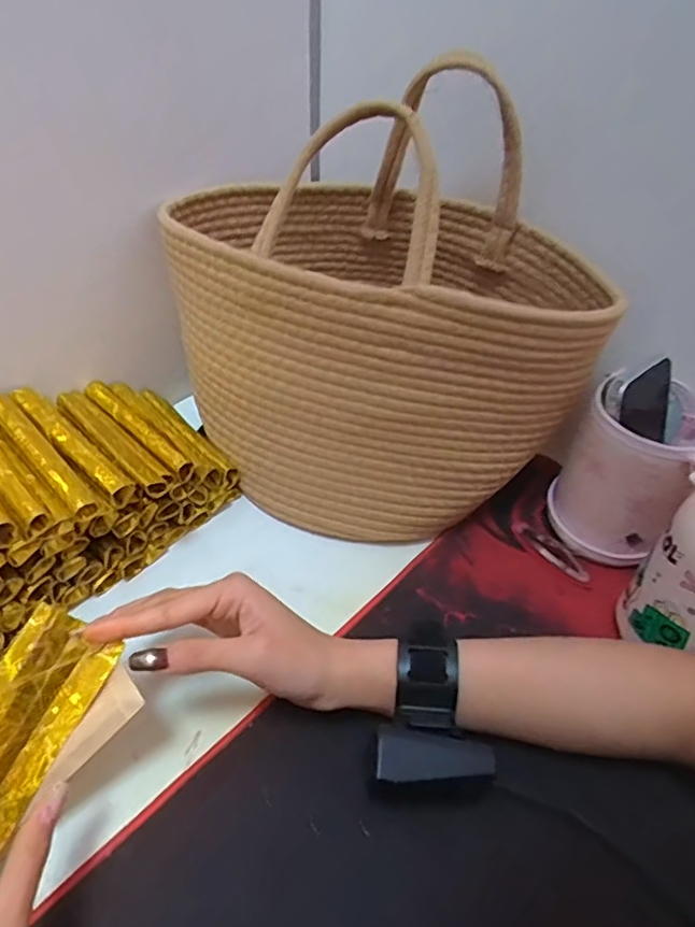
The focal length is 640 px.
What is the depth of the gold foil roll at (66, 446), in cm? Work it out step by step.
Edge pixels: (16, 389), (131, 501)
True span ≈ 11.2 cm
Span in the image = √((131 − 16)² + (501 − 389)²) = 161 px
Distance = focal length × true span / span in the image = 640 × 11.2 / 161 = 44.5 cm
